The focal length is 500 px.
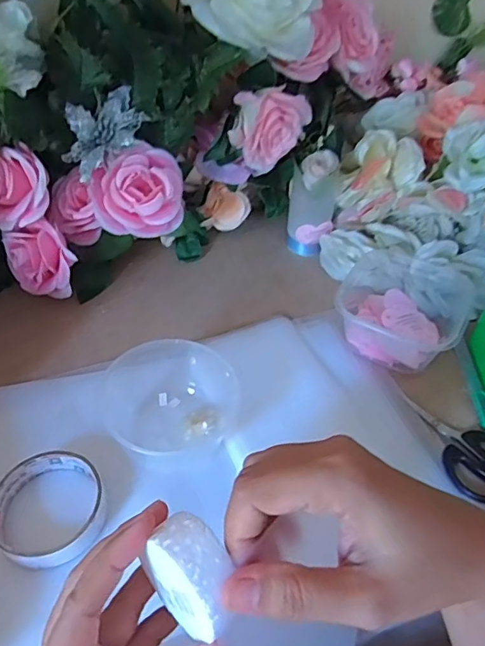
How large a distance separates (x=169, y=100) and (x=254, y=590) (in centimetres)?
42.9

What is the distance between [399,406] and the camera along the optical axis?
18.17 inches

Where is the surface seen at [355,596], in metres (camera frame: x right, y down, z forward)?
(0.043, 0.105, 0.191)

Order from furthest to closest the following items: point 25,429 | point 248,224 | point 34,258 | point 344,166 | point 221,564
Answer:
point 248,224 → point 344,166 → point 34,258 → point 25,429 → point 221,564

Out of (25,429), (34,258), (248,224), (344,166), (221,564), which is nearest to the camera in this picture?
(221,564)

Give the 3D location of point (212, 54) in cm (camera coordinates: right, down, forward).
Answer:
(-2.7, -23.9, 44.2)

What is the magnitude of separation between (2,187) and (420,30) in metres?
0.529

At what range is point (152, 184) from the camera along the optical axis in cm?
47.7

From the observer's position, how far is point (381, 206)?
1.816 feet

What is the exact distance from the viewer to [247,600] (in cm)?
19.2

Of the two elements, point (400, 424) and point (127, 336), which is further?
point (127, 336)

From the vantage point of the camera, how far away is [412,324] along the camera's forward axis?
50.7 cm

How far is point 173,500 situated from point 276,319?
22.0 centimetres

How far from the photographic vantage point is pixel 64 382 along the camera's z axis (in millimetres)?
464

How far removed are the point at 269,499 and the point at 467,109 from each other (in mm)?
477

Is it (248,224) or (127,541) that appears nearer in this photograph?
(127,541)

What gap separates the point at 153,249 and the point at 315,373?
0.265 meters

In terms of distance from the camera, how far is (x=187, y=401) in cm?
45.7

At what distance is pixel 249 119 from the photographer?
1.550 feet

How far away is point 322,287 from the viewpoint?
58.1cm

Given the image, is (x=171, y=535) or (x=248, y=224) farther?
(x=248, y=224)

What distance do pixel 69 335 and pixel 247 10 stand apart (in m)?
0.349

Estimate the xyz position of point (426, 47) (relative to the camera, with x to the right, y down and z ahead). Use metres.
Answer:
(0.233, -0.350, 0.634)
